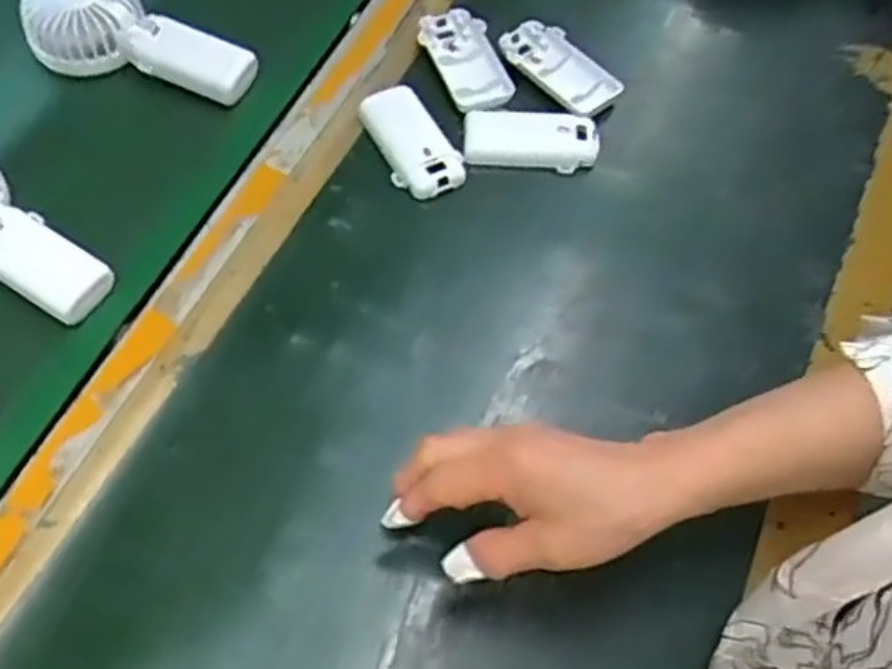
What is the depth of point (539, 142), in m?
0.578
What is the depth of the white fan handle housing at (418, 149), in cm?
58.1
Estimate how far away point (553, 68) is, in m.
0.614
